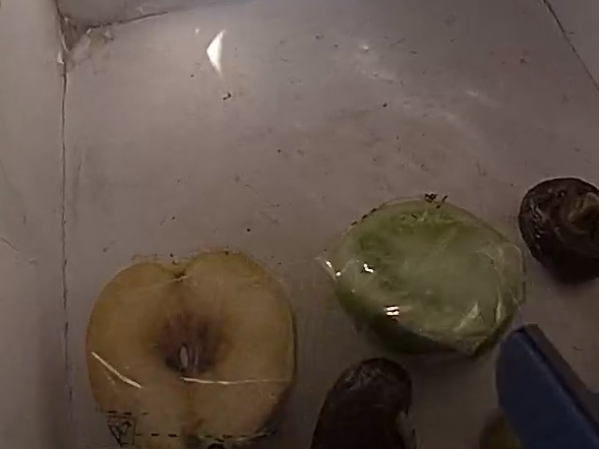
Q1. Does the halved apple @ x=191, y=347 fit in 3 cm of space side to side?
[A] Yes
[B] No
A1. B

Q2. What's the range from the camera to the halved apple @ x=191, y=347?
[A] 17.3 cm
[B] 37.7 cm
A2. A

